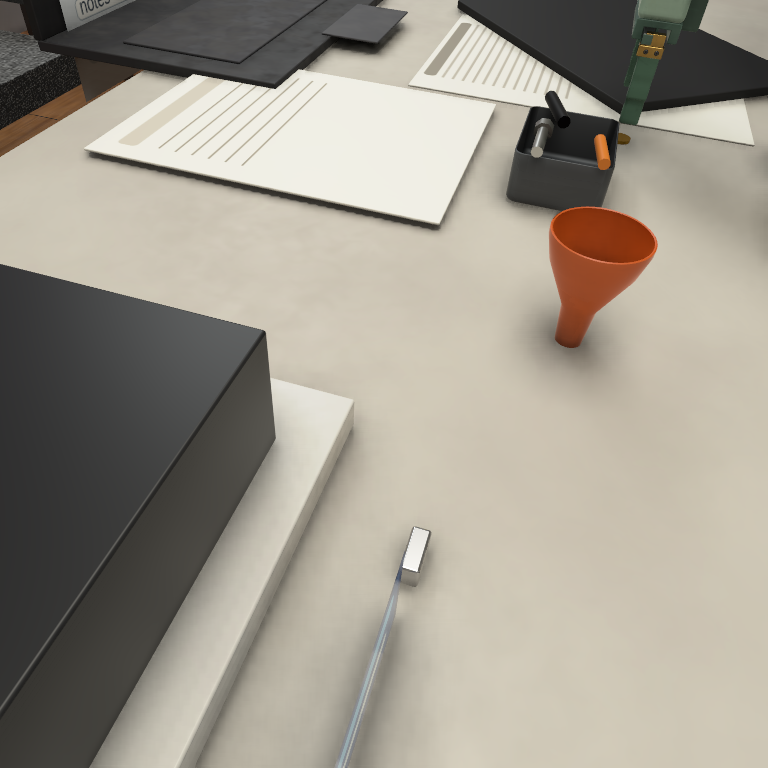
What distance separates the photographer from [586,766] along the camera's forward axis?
0.312 meters

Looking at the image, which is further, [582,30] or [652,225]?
[582,30]

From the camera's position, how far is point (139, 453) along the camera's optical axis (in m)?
0.284

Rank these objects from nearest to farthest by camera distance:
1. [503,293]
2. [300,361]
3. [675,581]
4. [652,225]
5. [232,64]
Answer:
[675,581], [300,361], [503,293], [652,225], [232,64]

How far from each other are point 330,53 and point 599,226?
66.1 centimetres

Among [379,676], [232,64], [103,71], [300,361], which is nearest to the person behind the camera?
[379,676]

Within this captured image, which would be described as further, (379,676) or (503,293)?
(503,293)

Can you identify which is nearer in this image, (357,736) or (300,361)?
(357,736)

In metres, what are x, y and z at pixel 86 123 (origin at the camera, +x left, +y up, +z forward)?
(0.352, 0.308, 0.769)

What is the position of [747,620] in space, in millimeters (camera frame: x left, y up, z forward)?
(-207, -135, 370)

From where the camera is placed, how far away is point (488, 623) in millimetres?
360

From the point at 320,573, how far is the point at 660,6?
25.98 inches

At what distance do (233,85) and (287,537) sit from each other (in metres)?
0.699

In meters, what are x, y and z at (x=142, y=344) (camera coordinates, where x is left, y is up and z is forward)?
(0.124, 0.020, 0.333)

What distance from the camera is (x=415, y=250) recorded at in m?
0.618

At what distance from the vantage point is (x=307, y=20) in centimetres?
103.7

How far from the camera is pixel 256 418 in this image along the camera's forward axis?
365 mm

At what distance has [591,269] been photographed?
448 mm

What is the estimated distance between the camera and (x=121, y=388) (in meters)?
0.310

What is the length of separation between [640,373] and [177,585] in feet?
1.235

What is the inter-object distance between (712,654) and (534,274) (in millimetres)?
352

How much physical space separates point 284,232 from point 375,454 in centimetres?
28.4

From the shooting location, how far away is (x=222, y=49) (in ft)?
2.994
